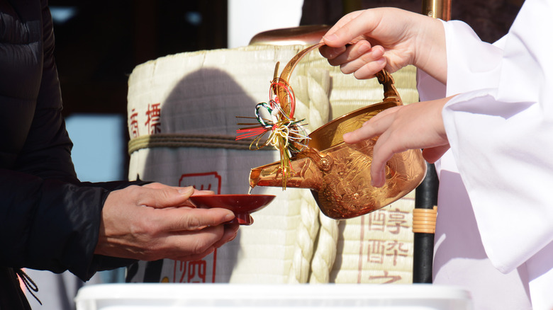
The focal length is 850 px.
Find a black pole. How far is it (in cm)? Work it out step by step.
Position in the image: (424, 238)
Edge pixels: (421, 282), (429, 163)
Span in pixels = sqrt((429 - 421)^2 + (282 - 163)^2) = 119 px
Physical span: about 17.6 cm
Distance from the camera = focal length * physical span / span in pixels = 850 * 17.6 / 119 = 125.7 cm
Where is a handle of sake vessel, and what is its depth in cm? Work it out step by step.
Position in the image: (299, 56)
Edge pixels: (281, 76), (397, 90)
Span in pixels = sqrt((397 - 281)^2 + (90 - 76)^2) = 117 px
Physical span: about 15.6 cm
Distance from the camera = focal length * physical span / span in pixels = 850 * 15.6 / 117 = 113.3 cm
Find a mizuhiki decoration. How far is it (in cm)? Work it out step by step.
Position in the image: (277, 124)
Edge pixels: (277, 62), (283, 188)
Span in pixels = sqrt((283 - 277)^2 + (188 - 62)^2) = 126 px
Physical span: about 16.1 cm
Distance from the camera = focal length * physical span / span in pixels = 850 * 16.1 / 126 = 108.6 cm
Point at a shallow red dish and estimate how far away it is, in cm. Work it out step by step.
Position in the image: (235, 204)
Edge pixels: (188, 199), (270, 202)
Span in pixels = sqrt((270 - 188)^2 + (202 - 199)^2) = 82 px
Physical span: about 10.2 cm
Distance from the camera = focal length * physical span / span in pixels = 850 * 10.2 / 82 = 105.7 cm
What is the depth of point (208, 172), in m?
1.51
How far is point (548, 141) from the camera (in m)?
0.91
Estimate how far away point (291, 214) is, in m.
1.46
